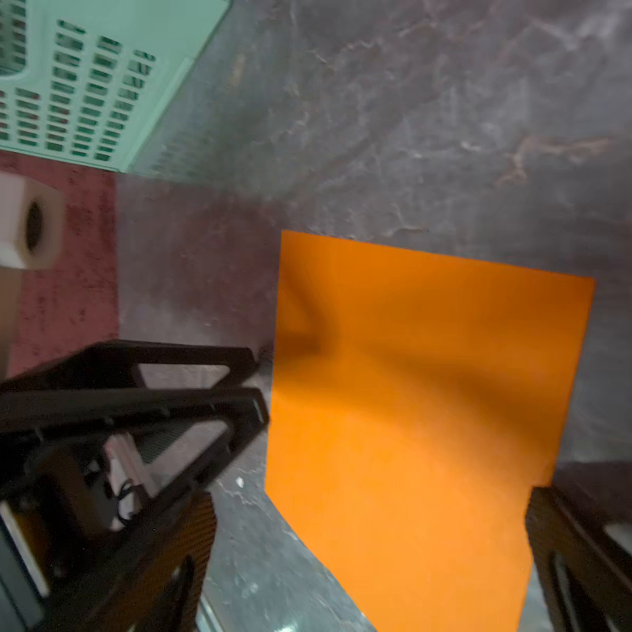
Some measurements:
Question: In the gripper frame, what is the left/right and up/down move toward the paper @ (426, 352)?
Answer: right: 2 centimeters and up: 2 centimeters

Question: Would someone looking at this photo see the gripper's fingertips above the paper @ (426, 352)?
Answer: no

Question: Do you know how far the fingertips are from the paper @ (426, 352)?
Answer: 5 centimeters

